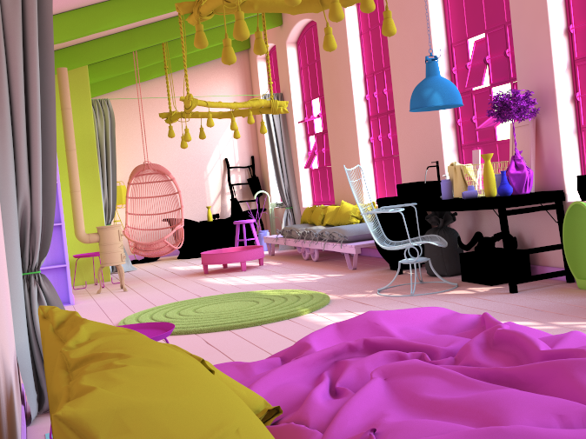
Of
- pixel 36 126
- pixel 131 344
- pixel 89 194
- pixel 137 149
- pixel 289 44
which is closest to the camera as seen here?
pixel 131 344

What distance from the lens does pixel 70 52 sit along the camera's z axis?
10.1 m

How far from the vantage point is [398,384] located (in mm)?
2589

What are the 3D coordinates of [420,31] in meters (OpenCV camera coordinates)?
(1.46, -2.15, 8.70)

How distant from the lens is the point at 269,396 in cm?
269

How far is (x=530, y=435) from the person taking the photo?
2.01 m

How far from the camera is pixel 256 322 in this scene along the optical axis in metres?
6.27

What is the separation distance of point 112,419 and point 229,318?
505cm

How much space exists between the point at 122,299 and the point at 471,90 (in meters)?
4.57

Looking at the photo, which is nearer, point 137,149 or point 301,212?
point 301,212

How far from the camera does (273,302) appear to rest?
23.2ft

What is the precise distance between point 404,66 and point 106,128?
215 inches

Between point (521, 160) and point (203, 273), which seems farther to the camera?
point (203, 273)

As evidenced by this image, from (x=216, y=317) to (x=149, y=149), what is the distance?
8.58 metres

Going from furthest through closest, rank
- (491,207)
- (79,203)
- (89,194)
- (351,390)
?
(89,194) → (79,203) → (491,207) → (351,390)

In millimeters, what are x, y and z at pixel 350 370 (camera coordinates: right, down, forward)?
(211, 549, 2808)

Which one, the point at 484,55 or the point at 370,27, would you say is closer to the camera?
the point at 484,55

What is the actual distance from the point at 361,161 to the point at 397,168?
0.76m

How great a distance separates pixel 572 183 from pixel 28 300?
180 inches

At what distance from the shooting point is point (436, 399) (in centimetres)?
239

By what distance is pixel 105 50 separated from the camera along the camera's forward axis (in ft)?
33.6

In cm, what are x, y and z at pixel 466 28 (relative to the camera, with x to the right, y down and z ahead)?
(188, -207, 818)

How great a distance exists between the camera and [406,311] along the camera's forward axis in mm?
3532
